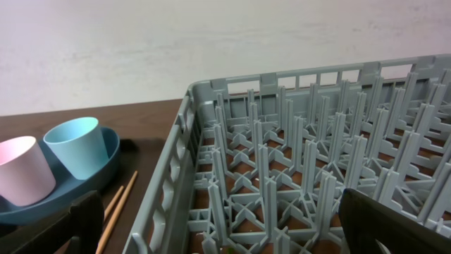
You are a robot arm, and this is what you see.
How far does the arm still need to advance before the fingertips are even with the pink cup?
About 18.2 centimeters
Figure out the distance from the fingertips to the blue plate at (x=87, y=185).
About 28.7 centimeters
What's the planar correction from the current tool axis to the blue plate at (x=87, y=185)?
Left: 18.7 centimeters, down: 13.1 centimeters
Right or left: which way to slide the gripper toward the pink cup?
Left
